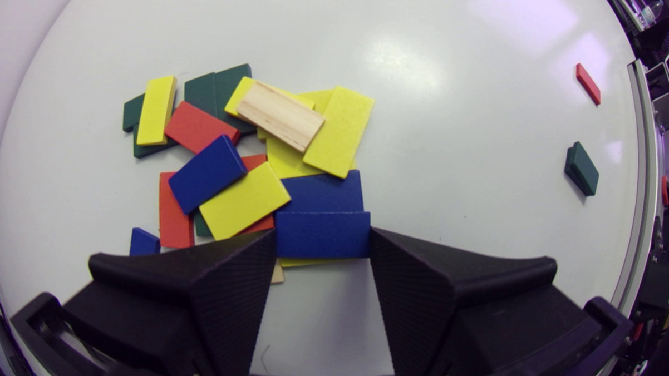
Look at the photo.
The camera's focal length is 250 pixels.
As far as I can tell, the blue brick at (x=321, y=233) is 143 millimeters from the camera.
The spot at (x=375, y=14) sits 133 millimeters from the camera.
The estimated distance from the spot at (x=465, y=71) to the blue brick at (x=321, y=233) is 133 millimeters.
Looking at the spot at (x=208, y=172) and the spot at (x=465, y=71), the one further back is the spot at (x=465, y=71).
